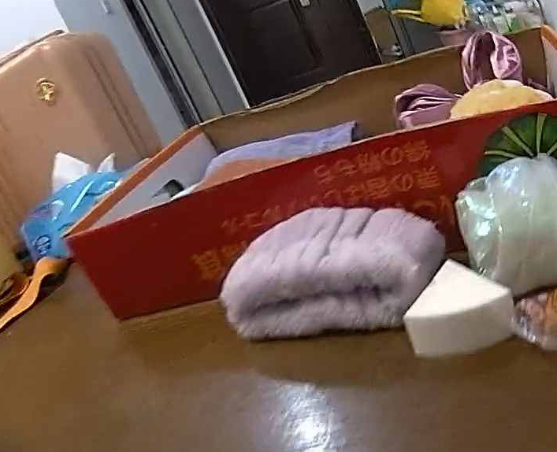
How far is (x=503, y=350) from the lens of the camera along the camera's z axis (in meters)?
0.215

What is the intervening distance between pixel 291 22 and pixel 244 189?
15.513ft

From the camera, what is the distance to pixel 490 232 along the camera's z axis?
22.5 centimetres

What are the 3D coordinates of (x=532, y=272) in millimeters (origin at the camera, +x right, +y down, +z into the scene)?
(100, 15, 218)

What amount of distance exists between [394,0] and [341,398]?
3.035m

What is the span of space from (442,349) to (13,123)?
618 millimetres

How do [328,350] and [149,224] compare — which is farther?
[149,224]

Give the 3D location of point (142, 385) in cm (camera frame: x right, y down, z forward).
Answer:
(-7.4, 8.4, 30.3)

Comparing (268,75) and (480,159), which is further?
(268,75)

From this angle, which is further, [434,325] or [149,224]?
[149,224]

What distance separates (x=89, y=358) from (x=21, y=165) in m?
0.416

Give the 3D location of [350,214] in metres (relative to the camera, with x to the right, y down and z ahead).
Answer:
(0.035, -0.006, 0.284)

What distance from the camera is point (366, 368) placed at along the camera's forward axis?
0.788ft

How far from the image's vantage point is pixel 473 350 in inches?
8.76

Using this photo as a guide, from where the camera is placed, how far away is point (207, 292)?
1.181 feet

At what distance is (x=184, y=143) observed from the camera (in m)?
0.533

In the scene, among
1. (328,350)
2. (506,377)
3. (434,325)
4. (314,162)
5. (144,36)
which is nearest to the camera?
(506,377)

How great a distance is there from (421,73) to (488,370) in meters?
0.326

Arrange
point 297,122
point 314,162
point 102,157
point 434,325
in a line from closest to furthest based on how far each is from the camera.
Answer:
point 434,325
point 314,162
point 297,122
point 102,157

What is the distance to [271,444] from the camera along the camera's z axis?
0.220 metres

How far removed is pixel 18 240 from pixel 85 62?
0.252 m

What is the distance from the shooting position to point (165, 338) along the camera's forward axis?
34.2 cm

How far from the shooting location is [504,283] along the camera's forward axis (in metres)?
0.225
